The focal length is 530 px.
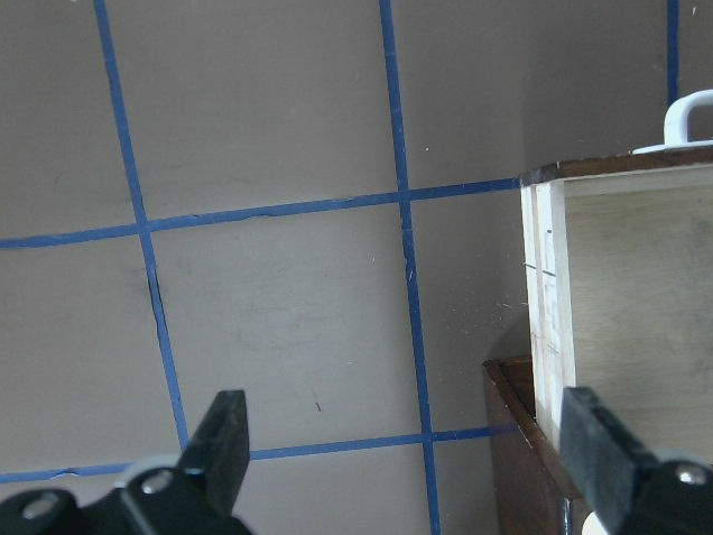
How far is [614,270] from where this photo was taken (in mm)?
357

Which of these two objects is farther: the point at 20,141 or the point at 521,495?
the point at 20,141

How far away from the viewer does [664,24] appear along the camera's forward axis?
0.44 metres

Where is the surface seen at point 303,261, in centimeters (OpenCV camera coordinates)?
(-4.9, -0.5, 48.4)

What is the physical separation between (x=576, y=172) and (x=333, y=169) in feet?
0.76

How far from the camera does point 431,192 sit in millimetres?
469

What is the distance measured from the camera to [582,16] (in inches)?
17.23

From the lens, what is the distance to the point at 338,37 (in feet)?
1.46

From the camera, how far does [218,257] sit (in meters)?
0.48

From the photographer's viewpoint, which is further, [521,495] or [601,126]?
[601,126]

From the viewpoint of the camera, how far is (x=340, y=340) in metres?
0.50

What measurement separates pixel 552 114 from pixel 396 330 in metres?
0.24

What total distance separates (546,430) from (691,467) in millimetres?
278

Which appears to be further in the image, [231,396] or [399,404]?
[399,404]

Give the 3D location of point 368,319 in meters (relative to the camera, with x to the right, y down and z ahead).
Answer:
(0.011, 0.048, 0.492)

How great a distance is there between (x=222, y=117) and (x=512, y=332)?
0.33 metres

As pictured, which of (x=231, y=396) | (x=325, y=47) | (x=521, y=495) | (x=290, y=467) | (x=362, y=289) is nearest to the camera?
(x=231, y=396)

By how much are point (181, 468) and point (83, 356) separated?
46.2cm

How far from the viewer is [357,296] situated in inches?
19.24

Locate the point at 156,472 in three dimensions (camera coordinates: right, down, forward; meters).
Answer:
(-0.038, 0.039, 0.100)

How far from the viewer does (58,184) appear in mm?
477

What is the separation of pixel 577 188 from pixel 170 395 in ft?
1.34

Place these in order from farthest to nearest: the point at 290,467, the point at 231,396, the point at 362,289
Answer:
1. the point at 290,467
2. the point at 362,289
3. the point at 231,396
